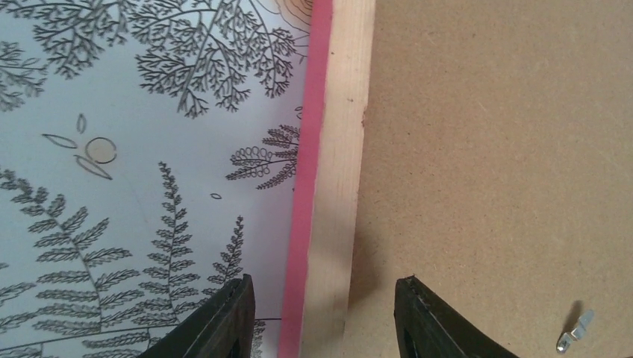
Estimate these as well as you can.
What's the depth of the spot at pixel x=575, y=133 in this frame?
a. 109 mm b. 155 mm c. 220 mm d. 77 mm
b
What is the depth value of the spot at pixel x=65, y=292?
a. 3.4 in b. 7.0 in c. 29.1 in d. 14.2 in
a
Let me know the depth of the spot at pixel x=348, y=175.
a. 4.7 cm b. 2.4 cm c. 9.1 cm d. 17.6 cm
c
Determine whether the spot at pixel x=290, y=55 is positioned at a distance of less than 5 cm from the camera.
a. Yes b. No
b
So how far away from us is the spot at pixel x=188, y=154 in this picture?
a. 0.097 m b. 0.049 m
a
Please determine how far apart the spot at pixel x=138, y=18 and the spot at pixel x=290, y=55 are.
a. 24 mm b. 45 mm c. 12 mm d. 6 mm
b
